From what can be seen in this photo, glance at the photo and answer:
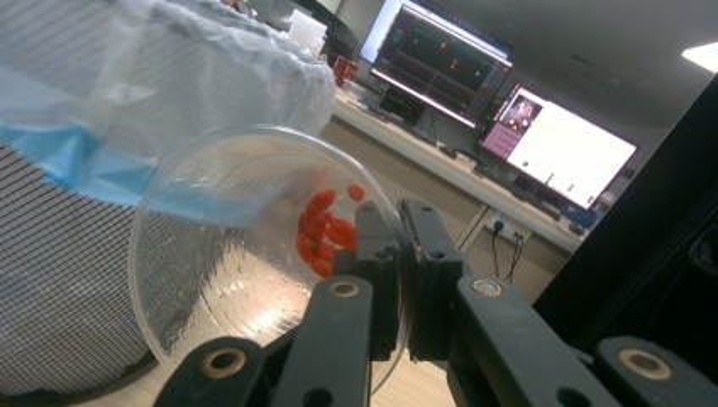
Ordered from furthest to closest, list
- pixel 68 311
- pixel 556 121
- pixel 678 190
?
pixel 556 121 → pixel 678 190 → pixel 68 311

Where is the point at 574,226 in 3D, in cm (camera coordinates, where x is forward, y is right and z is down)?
(154.0, 91.1, 9.7)

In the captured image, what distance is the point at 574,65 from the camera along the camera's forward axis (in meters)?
3.058

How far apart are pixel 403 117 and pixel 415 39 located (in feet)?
1.201

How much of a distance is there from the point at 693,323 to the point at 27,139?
1411 mm

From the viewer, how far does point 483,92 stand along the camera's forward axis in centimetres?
173.9

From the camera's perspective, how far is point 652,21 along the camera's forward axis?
282.8 cm

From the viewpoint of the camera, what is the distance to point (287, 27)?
1784mm

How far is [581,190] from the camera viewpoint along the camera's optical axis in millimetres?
1703

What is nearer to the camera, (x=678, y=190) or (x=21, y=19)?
(x=21, y=19)

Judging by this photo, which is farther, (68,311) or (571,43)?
(571,43)

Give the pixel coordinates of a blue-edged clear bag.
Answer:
(170, 77)

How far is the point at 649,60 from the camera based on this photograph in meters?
2.915

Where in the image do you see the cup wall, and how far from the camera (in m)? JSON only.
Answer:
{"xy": [254, 255], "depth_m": 0.164}

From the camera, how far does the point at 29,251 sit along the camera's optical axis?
18.6cm

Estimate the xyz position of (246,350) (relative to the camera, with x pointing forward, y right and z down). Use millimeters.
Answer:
(56, -17, 22)

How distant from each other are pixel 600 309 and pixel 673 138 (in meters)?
0.553

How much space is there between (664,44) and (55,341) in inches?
154.05

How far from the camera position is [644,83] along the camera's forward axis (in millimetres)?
2975
